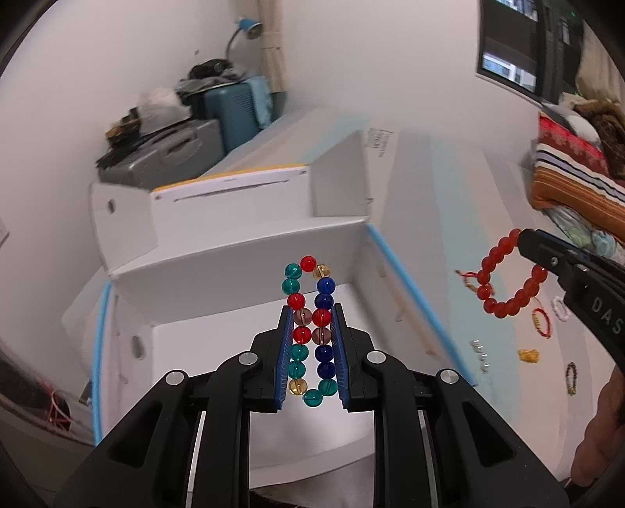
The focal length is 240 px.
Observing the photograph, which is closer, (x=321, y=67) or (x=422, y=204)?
(x=422, y=204)

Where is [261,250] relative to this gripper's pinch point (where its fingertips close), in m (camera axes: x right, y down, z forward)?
(-0.057, -0.042, 0.143)

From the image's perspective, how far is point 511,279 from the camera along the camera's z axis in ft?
1.258

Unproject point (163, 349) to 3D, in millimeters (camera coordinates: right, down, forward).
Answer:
(-209, 132, 276)

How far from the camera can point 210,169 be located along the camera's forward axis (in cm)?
76.2

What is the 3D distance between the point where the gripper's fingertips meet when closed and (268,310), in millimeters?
218

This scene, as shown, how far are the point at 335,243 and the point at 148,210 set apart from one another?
0.367 m

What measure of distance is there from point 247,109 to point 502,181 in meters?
1.142

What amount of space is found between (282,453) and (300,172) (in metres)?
0.491

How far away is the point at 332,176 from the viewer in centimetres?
38.7

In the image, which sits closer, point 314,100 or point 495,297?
point 495,297

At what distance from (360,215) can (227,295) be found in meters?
0.206

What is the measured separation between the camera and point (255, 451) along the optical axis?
199 millimetres

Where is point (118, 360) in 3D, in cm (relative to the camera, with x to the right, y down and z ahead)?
(-21.1, 11.4, 18.2)

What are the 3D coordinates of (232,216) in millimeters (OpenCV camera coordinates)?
(-158, -82, 464)

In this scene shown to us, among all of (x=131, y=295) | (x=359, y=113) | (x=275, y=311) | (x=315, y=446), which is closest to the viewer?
(x=315, y=446)

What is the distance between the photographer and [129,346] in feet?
0.712

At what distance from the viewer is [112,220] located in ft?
0.798

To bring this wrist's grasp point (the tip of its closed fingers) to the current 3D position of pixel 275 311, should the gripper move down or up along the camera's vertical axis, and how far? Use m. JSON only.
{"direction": "down", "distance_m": 0.043}

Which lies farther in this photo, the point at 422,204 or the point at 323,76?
the point at 323,76

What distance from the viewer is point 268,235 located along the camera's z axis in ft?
0.872

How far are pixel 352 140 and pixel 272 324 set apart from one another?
0.278 meters

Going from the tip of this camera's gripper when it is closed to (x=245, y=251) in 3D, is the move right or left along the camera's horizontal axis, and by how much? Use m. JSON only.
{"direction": "left", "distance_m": 0.073}

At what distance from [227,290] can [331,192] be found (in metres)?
0.235

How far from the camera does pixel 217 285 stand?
0.288m

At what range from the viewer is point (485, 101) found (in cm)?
74.3

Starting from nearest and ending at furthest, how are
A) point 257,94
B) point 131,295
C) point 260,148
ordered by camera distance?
point 131,295
point 260,148
point 257,94
